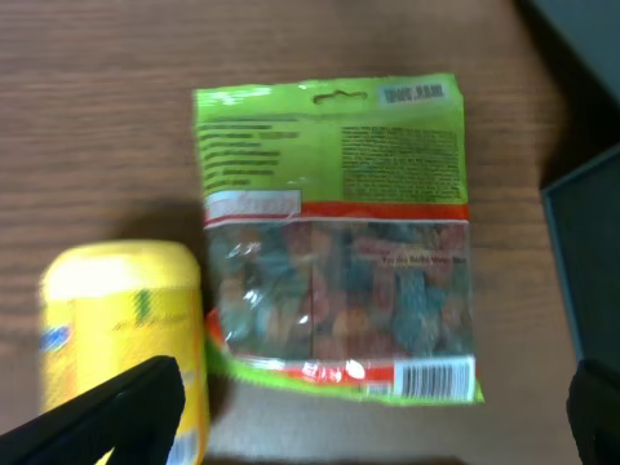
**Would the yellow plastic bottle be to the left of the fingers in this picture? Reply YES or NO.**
YES

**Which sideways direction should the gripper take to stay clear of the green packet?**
right

